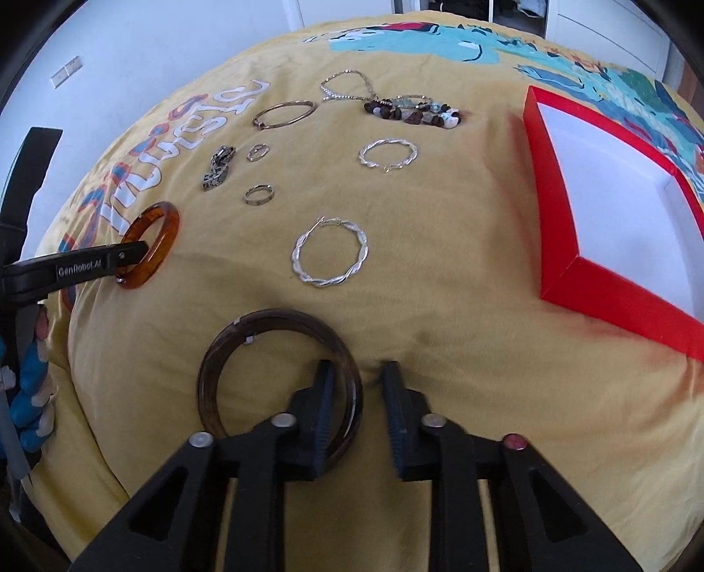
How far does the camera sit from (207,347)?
118 mm

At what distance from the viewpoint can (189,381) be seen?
0.111m

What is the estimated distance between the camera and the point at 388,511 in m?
0.081

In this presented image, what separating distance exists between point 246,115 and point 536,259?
30.9 centimetres

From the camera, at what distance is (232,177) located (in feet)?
0.582

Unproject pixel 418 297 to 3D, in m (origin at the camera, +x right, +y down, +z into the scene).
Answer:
(0.027, -0.001, 0.118)

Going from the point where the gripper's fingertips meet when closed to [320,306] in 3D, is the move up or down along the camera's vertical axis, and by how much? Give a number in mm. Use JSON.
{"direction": "up", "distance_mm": 34}

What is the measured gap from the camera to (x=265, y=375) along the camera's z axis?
0.365 ft

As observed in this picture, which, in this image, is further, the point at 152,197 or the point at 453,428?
the point at 152,197

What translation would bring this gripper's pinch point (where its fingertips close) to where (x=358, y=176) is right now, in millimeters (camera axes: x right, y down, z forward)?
(-1, -114, 28)

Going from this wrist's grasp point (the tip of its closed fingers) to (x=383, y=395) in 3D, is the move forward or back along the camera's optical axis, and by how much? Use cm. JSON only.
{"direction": "back", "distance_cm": 3.0}

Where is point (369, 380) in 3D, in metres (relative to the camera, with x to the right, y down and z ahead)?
(0.004, 0.032, 0.106)

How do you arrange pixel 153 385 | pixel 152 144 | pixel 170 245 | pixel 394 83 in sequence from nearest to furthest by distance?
1. pixel 153 385
2. pixel 170 245
3. pixel 394 83
4. pixel 152 144

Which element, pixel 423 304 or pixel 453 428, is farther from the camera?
pixel 423 304

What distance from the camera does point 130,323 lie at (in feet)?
0.420

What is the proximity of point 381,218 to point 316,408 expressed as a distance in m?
0.101

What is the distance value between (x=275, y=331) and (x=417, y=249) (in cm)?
7.7

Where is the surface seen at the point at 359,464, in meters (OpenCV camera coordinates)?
(0.001, 0.063, 0.091)

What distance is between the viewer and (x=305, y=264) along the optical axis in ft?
0.435

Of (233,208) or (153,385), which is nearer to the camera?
(153,385)

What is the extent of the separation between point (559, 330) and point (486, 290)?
42mm

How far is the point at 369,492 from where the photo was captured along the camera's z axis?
0.085m

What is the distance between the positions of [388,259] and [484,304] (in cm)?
5.0

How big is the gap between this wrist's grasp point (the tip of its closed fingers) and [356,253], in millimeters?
59

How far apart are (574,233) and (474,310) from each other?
5.7cm

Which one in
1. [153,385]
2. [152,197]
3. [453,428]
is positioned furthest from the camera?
[152,197]

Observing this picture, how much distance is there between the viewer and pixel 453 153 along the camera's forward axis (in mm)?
158
